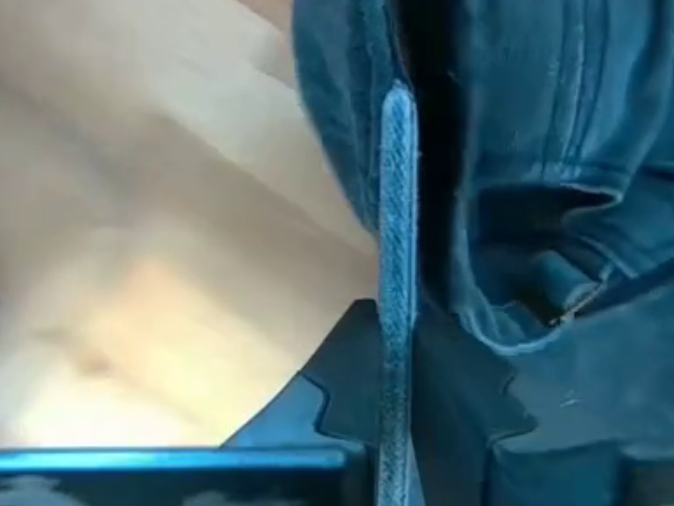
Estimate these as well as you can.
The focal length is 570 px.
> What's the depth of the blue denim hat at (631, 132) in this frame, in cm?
16.4 cm
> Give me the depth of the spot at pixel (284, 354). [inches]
8.0 in
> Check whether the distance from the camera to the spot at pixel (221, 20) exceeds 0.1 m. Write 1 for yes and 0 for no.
1
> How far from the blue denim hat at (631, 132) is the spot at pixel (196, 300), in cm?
14.9 cm
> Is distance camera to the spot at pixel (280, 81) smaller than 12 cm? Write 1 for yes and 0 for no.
0
